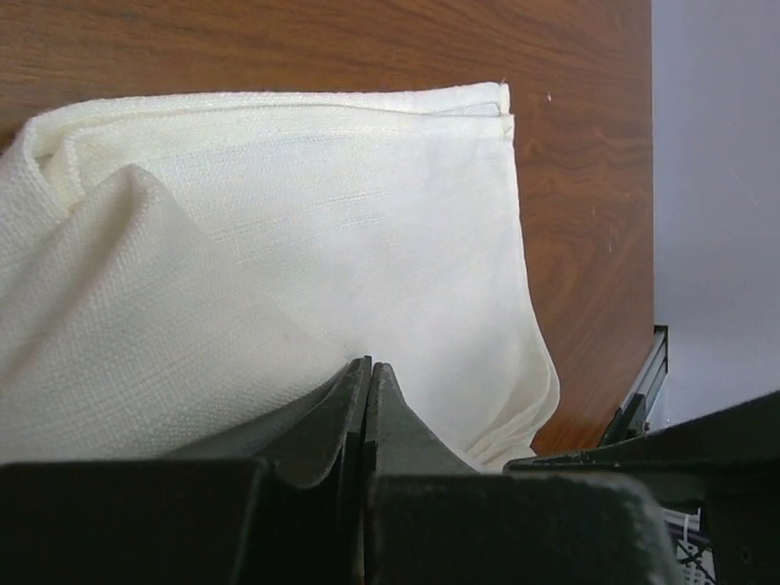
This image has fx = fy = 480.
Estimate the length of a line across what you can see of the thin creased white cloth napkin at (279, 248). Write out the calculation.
True size ≈ 8.7 cm
Opposite edges: (279, 94), (279, 406)
Apparent size = 406 − 94 = 312 px
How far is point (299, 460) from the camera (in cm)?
7.5
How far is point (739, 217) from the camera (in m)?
0.598
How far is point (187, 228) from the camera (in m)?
0.111
